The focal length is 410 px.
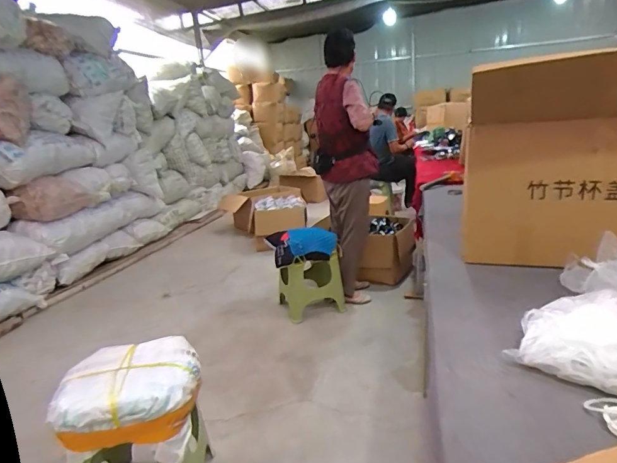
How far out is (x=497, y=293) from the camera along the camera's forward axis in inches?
40.00

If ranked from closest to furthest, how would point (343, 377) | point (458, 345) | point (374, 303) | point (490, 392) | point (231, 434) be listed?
point (490, 392) < point (458, 345) < point (231, 434) < point (343, 377) < point (374, 303)

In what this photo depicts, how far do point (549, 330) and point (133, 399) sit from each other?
1.008 meters

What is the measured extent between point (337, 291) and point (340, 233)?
0.386 meters

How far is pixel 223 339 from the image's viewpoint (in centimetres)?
235.6

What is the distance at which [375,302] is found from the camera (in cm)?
264.0

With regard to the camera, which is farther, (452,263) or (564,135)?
(452,263)

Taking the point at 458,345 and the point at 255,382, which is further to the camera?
the point at 255,382

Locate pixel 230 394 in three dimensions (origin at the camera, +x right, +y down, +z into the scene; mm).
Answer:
(-351, 734, 1867)

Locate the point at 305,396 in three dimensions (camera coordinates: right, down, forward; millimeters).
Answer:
(-15, 741, 1851)

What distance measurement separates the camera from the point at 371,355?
82.75 inches

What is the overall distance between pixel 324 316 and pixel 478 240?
5.066 ft

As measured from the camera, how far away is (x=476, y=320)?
890 millimetres

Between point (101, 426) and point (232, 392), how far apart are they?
2.745 feet

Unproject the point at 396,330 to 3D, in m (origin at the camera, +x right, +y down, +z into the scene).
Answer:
(0.488, 0.550, 2.288)

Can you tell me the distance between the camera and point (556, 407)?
1.984 feet

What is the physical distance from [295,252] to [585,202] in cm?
158.8

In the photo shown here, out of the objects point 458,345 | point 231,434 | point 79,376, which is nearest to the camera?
point 458,345

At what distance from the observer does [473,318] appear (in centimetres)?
90.5

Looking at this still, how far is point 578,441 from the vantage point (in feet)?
1.763

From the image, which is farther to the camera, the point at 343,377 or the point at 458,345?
the point at 343,377

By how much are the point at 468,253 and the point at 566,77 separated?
53.6cm

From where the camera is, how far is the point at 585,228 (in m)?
1.075
